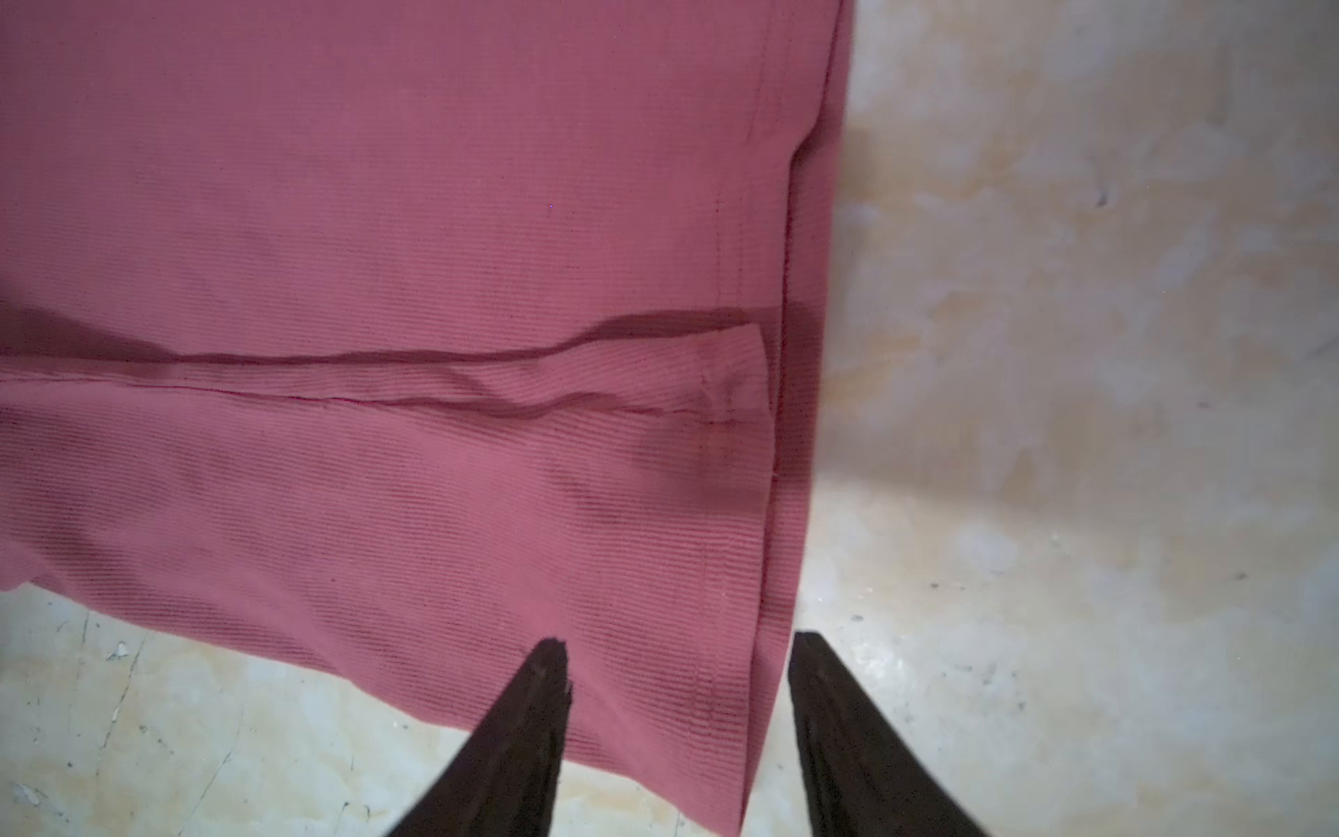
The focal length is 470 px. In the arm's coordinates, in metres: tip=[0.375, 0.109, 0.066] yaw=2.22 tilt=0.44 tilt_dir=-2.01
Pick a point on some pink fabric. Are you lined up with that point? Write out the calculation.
Pink fabric: at (415, 259)
Spot straight below the gripper: (704, 582)
Error right in the picture ~ -0.090 m
Error up in the picture ~ 0.090 m
Picture right, in the arm's axes = (cos(yaw), sin(yaw)) = (cos(2.22), sin(2.22)) = (-0.605, 0.797)
Picture up, in the arm's axes = (-sin(yaw), cos(yaw)) = (-0.797, -0.605)
Move = error right * picture right + error up * picture up = -0.090 * (-0.605, 0.797) + 0.090 * (-0.797, -0.605) = (-0.017, -0.126) m
Target = tip + move = (0.375, 0.109) + (-0.017, -0.126) = (0.358, -0.017) m
Distance to move = sqrt((-0.017)**2 + (-0.126)**2) = 0.127 m
Lined up (within 0.02 m)? 0.127 >= 0.02, so no
